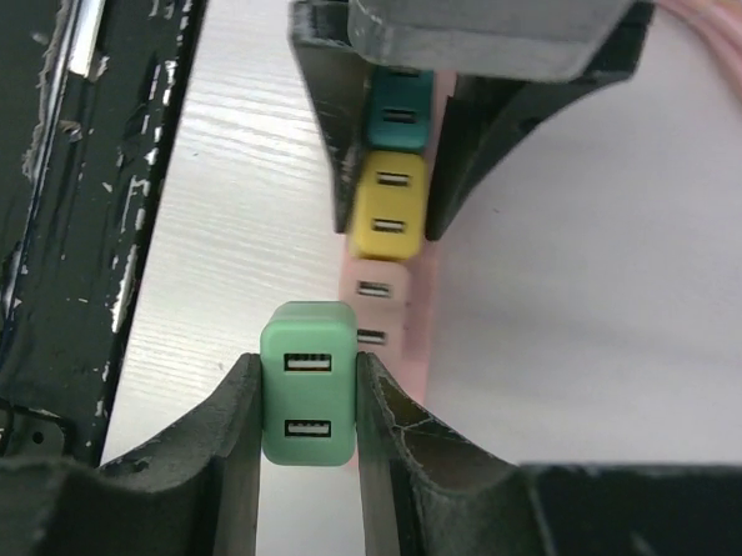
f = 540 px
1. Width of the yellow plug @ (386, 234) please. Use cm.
2.7 cm
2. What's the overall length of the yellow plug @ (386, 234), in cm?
4.1 cm
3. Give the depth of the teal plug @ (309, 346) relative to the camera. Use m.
0.140 m
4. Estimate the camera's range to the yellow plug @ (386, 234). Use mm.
204 mm
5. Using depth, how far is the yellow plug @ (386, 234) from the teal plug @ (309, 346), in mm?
79 mm
